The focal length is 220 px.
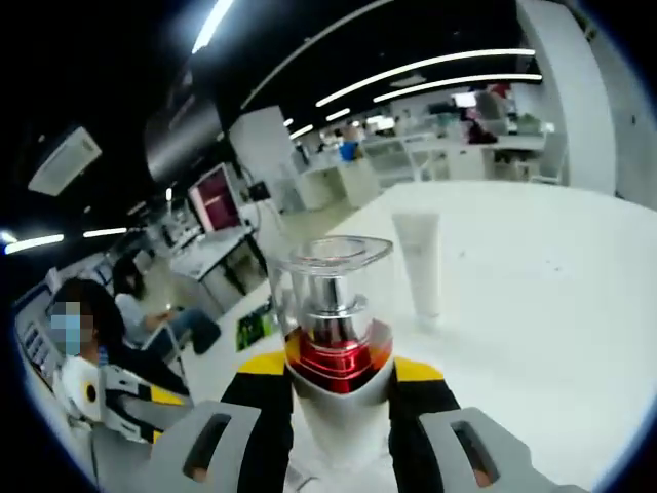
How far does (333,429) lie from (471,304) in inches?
12.68

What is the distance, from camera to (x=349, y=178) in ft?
9.270

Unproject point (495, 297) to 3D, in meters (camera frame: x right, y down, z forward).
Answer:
(0.261, 0.068, 0.300)

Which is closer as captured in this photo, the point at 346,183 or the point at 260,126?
the point at 346,183

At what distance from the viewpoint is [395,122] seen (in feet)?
13.390

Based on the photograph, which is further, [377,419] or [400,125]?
[400,125]

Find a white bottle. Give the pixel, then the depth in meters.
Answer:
[337, 339], 0.071 meters

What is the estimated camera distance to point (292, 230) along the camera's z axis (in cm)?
339.8

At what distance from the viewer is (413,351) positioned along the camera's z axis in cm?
28.5

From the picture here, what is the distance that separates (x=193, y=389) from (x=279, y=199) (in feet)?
14.493

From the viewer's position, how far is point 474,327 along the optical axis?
0.902 feet

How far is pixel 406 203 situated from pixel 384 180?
1297 millimetres

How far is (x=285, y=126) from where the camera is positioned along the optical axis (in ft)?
13.082

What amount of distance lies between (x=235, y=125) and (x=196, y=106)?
4.255m

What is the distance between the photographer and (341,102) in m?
4.106

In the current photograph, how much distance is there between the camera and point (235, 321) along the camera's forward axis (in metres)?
0.490

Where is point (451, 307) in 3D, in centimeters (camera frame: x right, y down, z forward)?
(18.3, 8.4, 32.5)

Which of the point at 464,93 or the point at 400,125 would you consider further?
the point at 400,125
